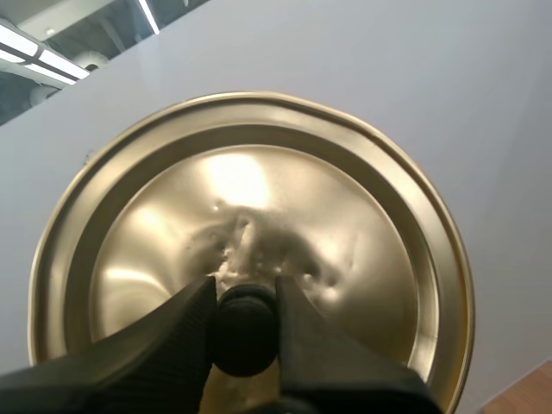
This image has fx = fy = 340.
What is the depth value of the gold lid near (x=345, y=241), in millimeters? approximately 137 mm
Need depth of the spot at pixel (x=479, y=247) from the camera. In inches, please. approximately 20.5 in
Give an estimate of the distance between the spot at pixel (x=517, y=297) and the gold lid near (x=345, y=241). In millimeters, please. approximately 578 mm
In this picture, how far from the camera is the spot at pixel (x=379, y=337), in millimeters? approximately 138 mm
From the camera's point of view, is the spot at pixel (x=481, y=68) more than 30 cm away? yes
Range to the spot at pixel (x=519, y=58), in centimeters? approximately 48.3 cm
